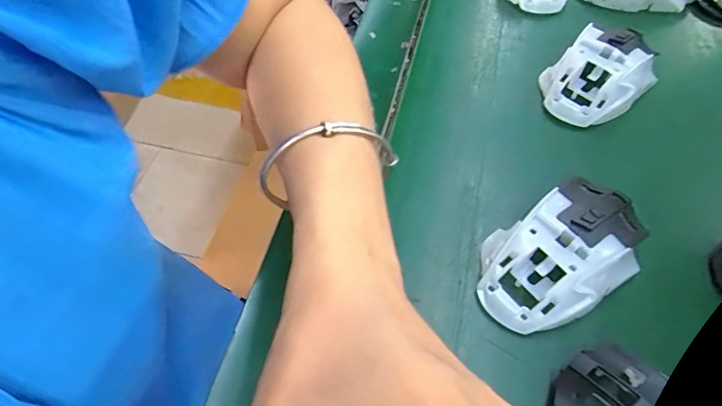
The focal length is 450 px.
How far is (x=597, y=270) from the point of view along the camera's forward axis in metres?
0.25

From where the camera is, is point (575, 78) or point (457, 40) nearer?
point (575, 78)

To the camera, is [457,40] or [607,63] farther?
[457,40]

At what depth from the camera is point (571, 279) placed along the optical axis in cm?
24.5

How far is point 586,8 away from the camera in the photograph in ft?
1.36

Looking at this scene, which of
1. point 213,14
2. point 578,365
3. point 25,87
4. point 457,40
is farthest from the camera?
point 457,40

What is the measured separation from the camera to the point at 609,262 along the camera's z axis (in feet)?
0.82

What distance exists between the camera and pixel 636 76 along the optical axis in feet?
1.08

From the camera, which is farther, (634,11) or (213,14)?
(634,11)

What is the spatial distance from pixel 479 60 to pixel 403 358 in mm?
314

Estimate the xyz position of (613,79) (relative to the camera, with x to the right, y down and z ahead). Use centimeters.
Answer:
(18.6, -9.1, 33.0)

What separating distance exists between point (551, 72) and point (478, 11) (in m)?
0.11

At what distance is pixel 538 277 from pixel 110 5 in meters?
0.24

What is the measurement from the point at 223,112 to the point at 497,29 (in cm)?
100.2

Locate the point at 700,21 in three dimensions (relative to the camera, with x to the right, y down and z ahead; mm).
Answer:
(305, -163, 402)

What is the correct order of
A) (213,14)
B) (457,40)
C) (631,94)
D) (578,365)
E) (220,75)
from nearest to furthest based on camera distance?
(213,14) < (578,365) < (220,75) < (631,94) < (457,40)

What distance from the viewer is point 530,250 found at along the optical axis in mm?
256

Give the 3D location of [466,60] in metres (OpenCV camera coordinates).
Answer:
(0.089, -0.120, 0.380)

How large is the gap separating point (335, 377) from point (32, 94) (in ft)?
0.44

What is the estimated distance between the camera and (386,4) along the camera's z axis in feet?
1.41

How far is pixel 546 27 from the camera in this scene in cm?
40.1

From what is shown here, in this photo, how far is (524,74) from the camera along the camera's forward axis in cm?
37.0

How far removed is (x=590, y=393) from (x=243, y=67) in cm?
25.9
